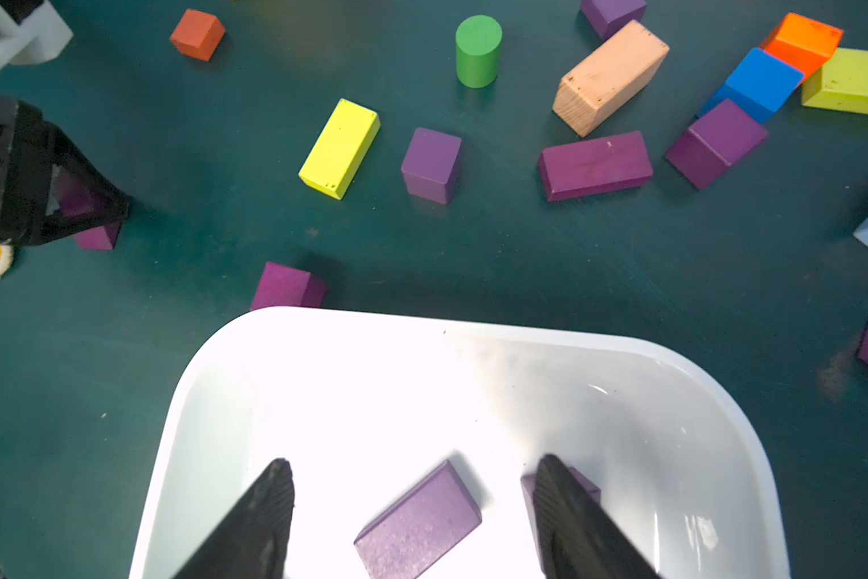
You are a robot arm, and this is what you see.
Q: I need the length of the oblong purple brick at pixel (418, 529). Use cm. A rough figure will do. Just the number.
A: 6
Q: How far away from the viewer does the shallow white plastic storage bin at pixel (450, 325) sit in cm? A rough figure will do. Just the number.
A: 17
